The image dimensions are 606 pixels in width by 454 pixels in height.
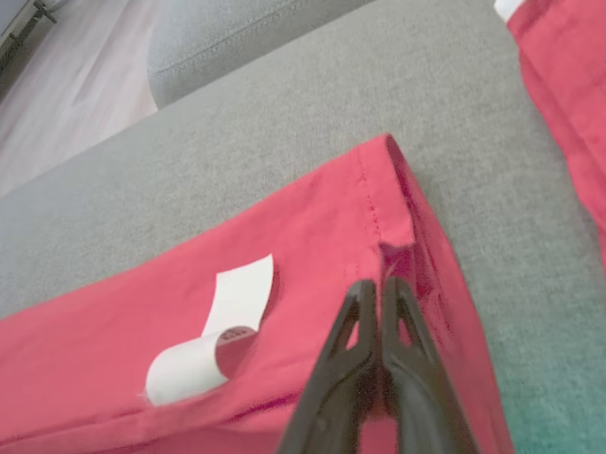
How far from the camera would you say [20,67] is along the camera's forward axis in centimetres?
258.2

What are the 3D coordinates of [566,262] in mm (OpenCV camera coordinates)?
(79, 10, 120)

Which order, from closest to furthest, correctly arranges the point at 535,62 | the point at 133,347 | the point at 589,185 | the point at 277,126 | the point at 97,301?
1. the point at 589,185
2. the point at 535,62
3. the point at 133,347
4. the point at 97,301
5. the point at 277,126

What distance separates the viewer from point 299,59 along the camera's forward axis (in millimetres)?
285

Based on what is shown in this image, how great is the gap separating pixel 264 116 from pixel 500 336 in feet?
0.599

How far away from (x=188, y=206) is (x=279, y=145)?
2.24 inches

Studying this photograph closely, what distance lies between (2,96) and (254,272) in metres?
2.804

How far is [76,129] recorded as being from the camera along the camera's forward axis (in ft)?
5.293

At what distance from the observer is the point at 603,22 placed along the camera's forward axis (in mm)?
120

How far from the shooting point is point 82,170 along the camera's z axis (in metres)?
0.358

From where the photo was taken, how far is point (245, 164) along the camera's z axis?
232mm

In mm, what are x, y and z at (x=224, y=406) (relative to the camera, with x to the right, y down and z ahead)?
(-21, 49, 120)

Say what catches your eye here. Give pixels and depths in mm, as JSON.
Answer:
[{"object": "couch", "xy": [338, 90], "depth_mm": 231}]

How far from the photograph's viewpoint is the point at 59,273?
0.270m

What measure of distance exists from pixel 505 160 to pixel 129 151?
263 millimetres

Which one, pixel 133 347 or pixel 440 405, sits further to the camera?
pixel 133 347

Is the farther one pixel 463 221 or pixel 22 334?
pixel 22 334

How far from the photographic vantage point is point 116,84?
1.658m
